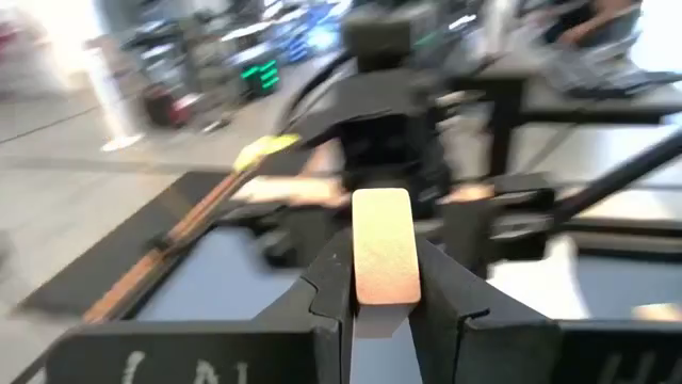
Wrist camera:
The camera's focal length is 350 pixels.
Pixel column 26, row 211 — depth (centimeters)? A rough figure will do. I'd say 245 cm.
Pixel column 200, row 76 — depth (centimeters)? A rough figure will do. I'd say 400 cm.
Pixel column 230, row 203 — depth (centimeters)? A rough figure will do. I'd say 64 cm.
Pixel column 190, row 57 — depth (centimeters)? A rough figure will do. I'd say 387 cm.
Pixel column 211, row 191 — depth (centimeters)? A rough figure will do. I'd say 245 cm.
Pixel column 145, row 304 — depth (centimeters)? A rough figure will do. I'd say 47 cm.
